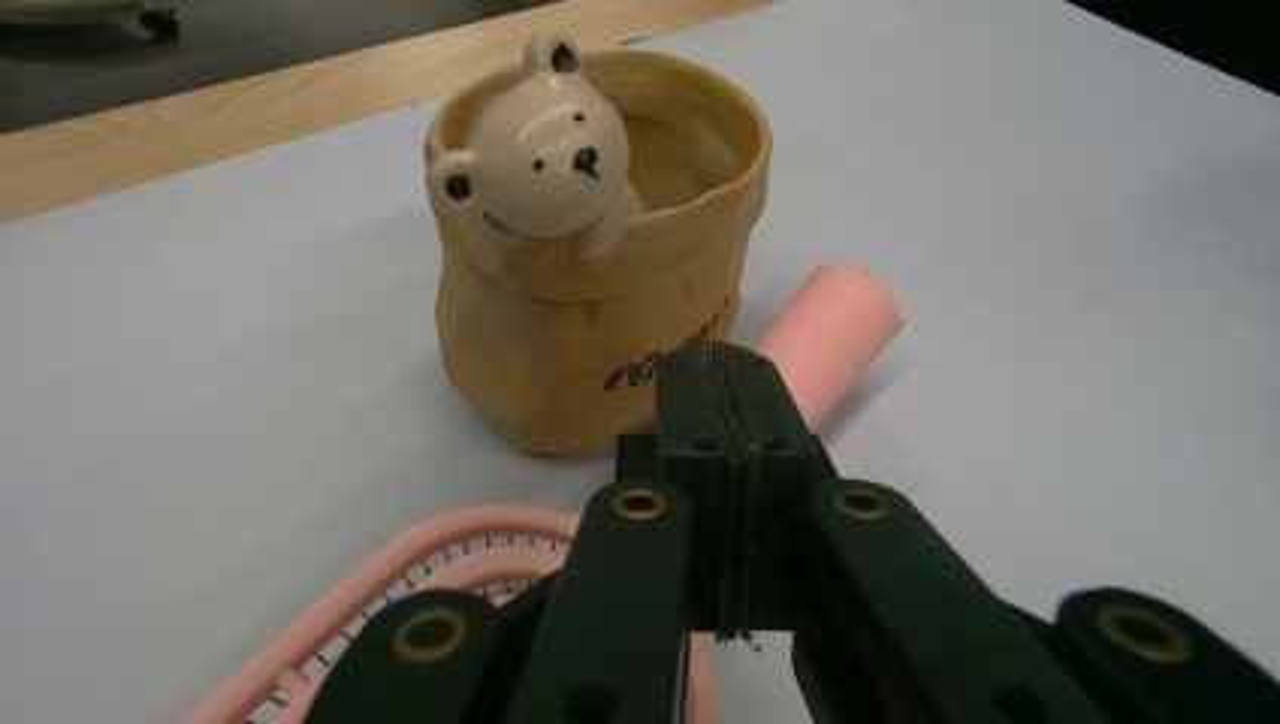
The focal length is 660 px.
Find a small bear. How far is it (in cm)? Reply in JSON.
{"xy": [535, 143], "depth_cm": 10.4}
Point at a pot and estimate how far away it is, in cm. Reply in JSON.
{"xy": [605, 303], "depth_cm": 13.7}
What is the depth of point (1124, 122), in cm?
32.2
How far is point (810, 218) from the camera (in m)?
0.256
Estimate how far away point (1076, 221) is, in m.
0.268
